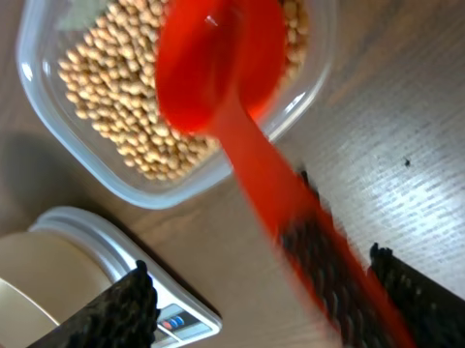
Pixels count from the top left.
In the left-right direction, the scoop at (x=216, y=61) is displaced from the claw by 1.3 cm to the left.
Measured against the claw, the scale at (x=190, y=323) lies left.
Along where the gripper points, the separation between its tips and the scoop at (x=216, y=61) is 5.4 cm.
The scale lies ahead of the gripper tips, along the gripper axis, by 17.0 cm.
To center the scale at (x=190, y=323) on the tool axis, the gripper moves 6.7 cm to the left and 22.1 cm down.
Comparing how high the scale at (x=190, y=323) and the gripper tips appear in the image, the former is lower.
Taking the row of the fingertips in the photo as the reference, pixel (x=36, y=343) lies below it.
